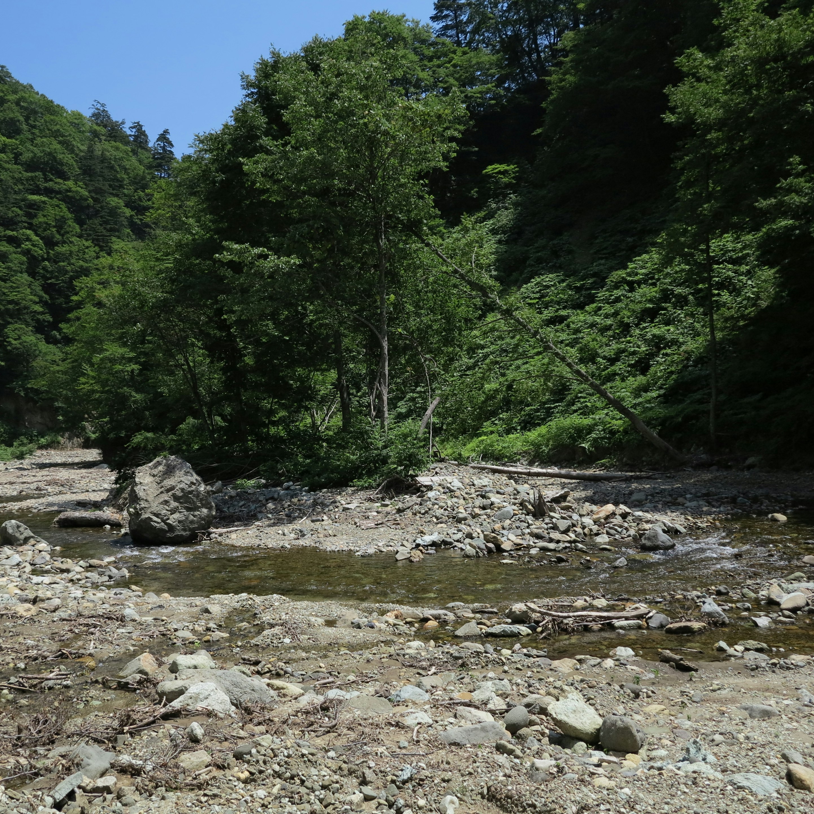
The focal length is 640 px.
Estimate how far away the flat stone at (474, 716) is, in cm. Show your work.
Edge pixels: (455, 709), (494, 721)
Actual span ≈ 23.8 cm
Apparent span = √((494 - 455)² + (721 - 709)²) = 41 px
Distance = focal length · actual span / apparent span = 640 · 23.8 / 41 = 371.5 cm
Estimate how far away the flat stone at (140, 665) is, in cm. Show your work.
Edge pixels: (118, 678), (153, 656)
Actual span ≈ 31.1 cm
Apparent span = √((153 - 118)² + (678 - 656)²) = 41 px
Distance = focal length · actual span / apparent span = 640 · 31.1 / 41 = 485.5 cm
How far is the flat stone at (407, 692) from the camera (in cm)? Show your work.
Edge pixels: (388, 697), (430, 697)
Actual span ≈ 27.4 cm
Apparent span = 430 - 388 = 42 px
Distance = focal length · actual span / apparent span = 640 · 27.4 / 42 = 417.5 cm
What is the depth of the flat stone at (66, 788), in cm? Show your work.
Edge pixels: (53, 798), (81, 772)
Actual span ≈ 18.8 cm
Apparent span = √((81 - 53)² + (798 - 772)²) = 38 px
Distance = focal length · actual span / apparent span = 640 · 18.8 / 38 = 316.6 cm
